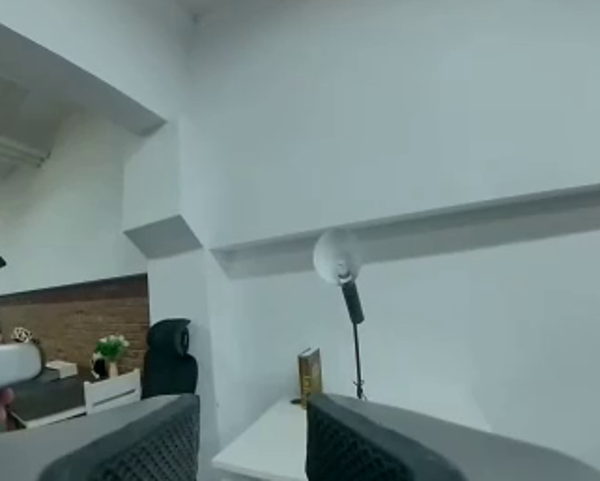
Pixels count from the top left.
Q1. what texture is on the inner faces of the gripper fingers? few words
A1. dark crosshatched grid

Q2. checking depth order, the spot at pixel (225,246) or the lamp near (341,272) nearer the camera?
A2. The lamp near (341,272)

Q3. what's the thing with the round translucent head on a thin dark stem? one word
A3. lamp

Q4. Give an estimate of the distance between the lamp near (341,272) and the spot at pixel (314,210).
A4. Approx. 0.39 m

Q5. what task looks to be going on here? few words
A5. unclear, maybe approaching the white desk

